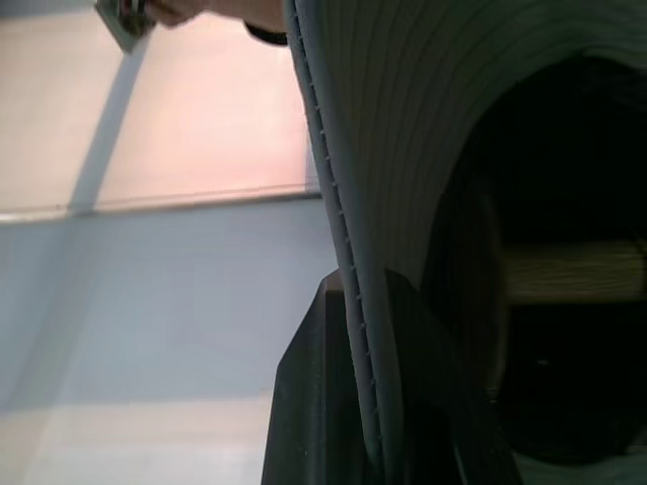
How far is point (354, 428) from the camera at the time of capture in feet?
0.185

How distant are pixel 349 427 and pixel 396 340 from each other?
0.015m

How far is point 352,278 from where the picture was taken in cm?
6.4

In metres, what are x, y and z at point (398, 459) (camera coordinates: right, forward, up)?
(0.011, 0.055, -0.030)

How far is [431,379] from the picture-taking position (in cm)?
5.8

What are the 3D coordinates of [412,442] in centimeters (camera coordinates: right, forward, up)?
(1.2, 5.5, -2.8)

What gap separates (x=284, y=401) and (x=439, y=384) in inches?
0.89

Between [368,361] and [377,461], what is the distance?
14mm

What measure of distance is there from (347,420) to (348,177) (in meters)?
0.036

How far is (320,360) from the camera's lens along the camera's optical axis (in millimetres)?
61

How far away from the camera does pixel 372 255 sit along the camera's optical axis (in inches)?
2.53

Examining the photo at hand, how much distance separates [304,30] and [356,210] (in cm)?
3.1

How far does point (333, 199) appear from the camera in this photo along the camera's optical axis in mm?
63

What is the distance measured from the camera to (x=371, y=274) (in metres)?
0.064

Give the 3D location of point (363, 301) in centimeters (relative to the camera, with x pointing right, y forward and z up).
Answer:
(0.6, 6.3, -0.9)

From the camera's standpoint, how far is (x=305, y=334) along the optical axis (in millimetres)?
65

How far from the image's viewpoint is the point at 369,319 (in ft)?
0.203
